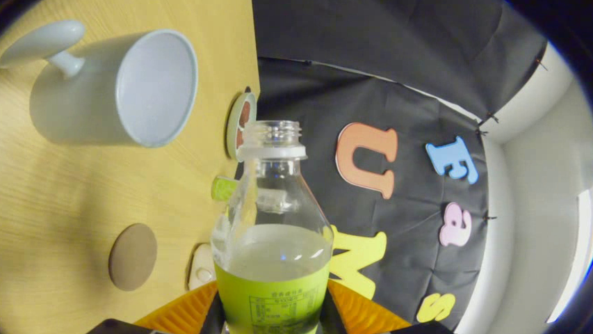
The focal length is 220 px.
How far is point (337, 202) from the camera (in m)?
0.775
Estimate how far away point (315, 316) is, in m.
0.110
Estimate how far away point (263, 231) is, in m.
0.097
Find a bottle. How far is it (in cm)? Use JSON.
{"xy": [270, 241], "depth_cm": 9.6}
